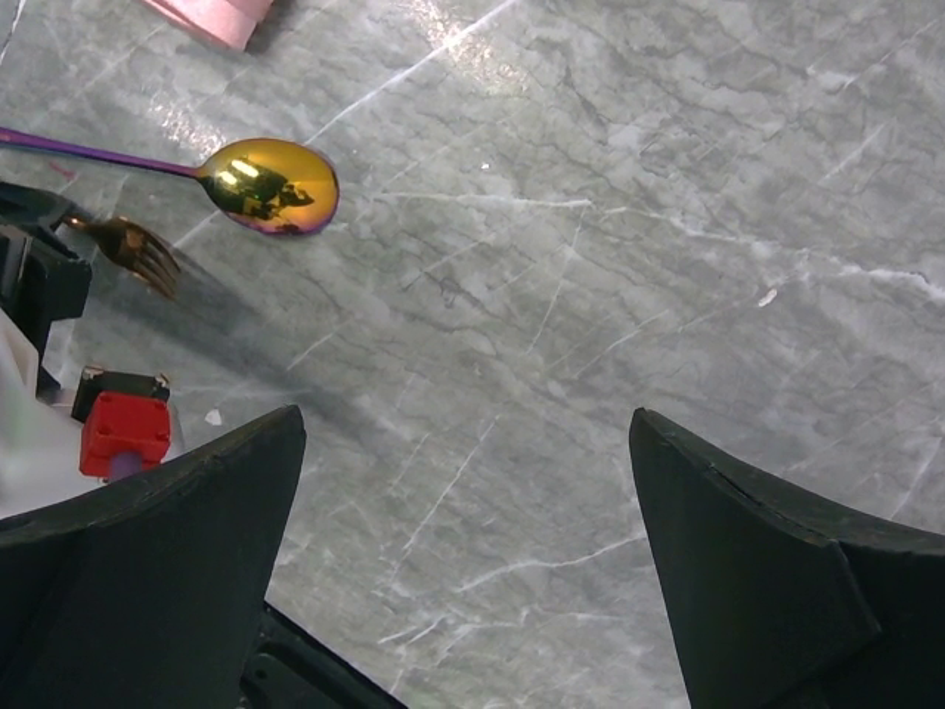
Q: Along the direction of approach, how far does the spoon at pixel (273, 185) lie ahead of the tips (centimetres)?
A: 12.8 centimetres
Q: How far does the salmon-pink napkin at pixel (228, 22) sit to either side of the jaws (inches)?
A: 3.8 inches to the left
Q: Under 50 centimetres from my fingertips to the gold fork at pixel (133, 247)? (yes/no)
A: yes
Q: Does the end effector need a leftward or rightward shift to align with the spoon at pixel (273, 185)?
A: left
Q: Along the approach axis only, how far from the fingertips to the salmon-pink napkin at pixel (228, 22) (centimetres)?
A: 16.2 centimetres
